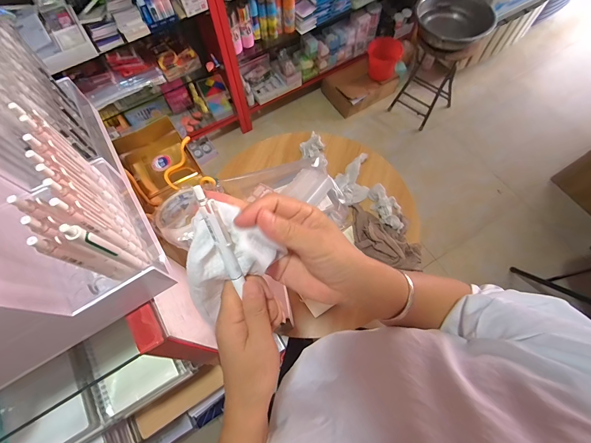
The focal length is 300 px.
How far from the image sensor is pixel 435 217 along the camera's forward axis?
5.402 feet

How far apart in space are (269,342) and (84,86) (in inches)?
52.58

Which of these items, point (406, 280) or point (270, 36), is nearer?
point (406, 280)

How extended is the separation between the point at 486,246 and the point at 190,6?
1664mm

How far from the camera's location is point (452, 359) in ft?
0.84

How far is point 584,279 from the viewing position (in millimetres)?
1238

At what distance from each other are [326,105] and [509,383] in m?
1.76

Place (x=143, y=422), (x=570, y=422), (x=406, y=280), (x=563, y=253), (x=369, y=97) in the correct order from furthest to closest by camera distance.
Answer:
(x=369, y=97) > (x=563, y=253) > (x=143, y=422) > (x=406, y=280) > (x=570, y=422)

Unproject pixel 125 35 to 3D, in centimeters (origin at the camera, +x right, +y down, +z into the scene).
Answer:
(-57.8, -63.3, 103.3)

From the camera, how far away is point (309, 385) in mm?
361

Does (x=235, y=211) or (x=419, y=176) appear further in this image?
(x=419, y=176)

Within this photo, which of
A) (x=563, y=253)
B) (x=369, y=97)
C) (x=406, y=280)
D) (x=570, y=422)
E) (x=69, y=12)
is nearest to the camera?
(x=570, y=422)

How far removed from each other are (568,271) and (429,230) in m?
0.60

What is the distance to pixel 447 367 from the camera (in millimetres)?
246

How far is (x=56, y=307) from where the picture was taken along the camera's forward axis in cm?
25.8

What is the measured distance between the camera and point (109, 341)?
0.46 meters

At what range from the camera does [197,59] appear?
1285mm

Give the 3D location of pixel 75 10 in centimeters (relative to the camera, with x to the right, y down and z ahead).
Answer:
(-77.8, -74.6, 107.3)

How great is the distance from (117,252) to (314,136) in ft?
2.37

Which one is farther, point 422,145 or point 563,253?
point 422,145

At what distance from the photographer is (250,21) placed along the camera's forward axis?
1288 mm

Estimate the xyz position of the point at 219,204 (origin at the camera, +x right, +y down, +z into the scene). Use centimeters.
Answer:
(-5.9, -1.3, 23.5)

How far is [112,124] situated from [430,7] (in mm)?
1538
